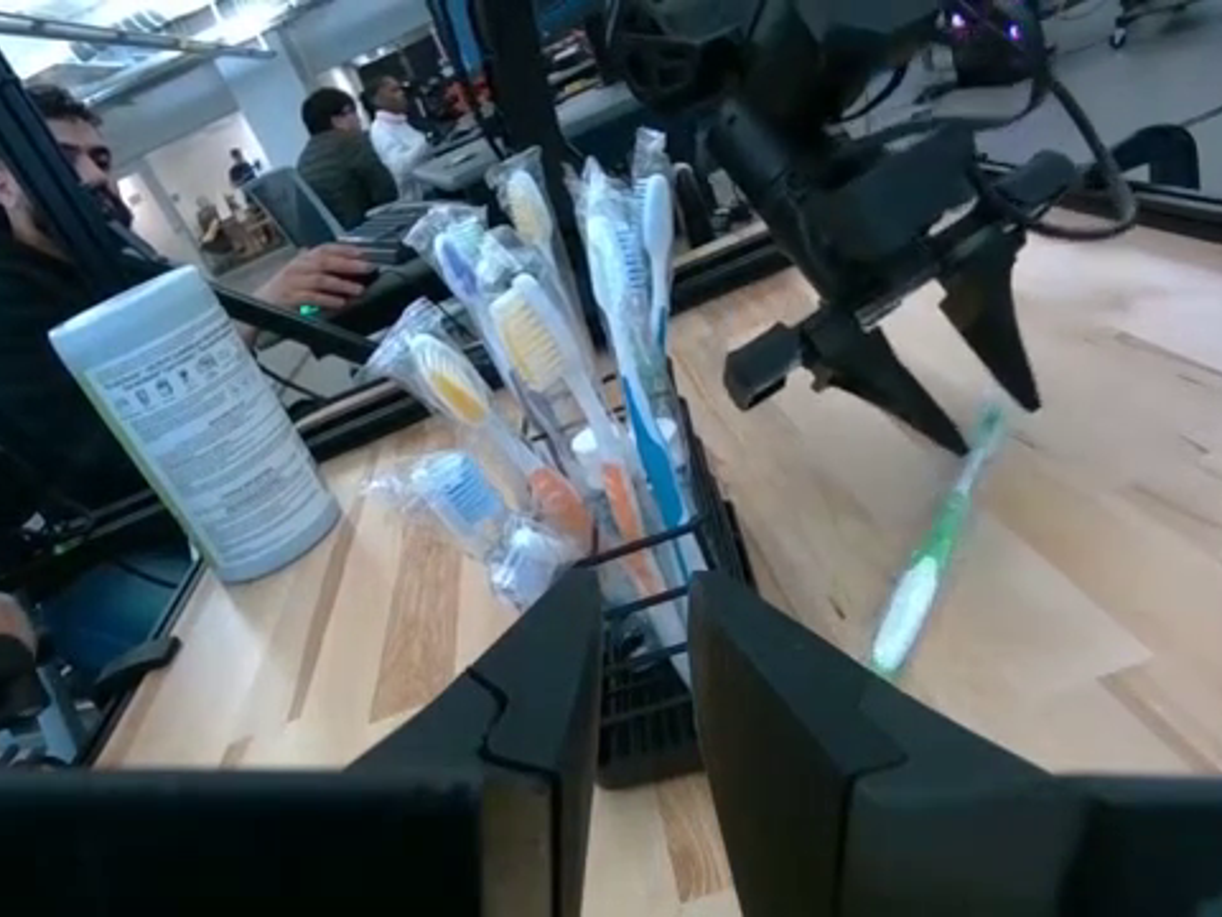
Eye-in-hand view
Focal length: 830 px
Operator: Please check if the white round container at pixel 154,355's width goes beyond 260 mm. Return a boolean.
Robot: False
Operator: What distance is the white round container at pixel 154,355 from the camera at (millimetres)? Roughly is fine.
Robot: 539
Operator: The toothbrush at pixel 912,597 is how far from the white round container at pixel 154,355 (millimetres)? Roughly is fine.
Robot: 475
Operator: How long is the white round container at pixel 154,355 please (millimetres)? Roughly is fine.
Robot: 213
